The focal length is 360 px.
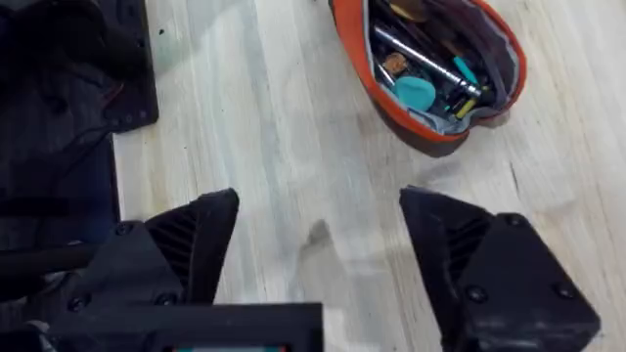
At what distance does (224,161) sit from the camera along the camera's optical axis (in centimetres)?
42.2

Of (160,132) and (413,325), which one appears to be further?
(160,132)

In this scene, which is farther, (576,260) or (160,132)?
(160,132)

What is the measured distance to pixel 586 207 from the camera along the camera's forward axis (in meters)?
0.328

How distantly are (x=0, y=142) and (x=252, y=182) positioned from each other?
1839 millimetres

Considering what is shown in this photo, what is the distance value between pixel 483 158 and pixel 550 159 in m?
0.059

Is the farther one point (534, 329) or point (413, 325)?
point (413, 325)

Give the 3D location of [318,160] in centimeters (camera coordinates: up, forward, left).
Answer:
(1.1, 39.5, -0.1)

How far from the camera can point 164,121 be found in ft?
1.474

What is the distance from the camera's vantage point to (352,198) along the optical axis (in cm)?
38.0

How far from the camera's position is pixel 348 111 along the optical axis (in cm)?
39.3

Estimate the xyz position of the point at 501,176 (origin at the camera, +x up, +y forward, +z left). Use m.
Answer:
(-0.006, 0.348, -0.179)

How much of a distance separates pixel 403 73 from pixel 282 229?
20.6 cm

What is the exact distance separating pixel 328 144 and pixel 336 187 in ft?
0.160

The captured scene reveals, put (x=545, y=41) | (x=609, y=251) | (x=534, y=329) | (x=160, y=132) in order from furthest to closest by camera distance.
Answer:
(x=160, y=132)
(x=545, y=41)
(x=609, y=251)
(x=534, y=329)

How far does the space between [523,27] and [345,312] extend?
1.119ft

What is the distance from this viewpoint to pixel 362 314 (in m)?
0.363

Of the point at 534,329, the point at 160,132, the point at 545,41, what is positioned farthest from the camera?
the point at 160,132

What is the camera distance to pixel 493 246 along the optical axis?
116mm

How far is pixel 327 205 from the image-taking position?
15.20 inches

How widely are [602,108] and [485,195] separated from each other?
133 mm

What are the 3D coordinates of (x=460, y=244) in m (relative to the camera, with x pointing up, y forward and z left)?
(-0.026, 0.124, -0.049)

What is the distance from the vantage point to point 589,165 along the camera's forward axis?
0.331 meters
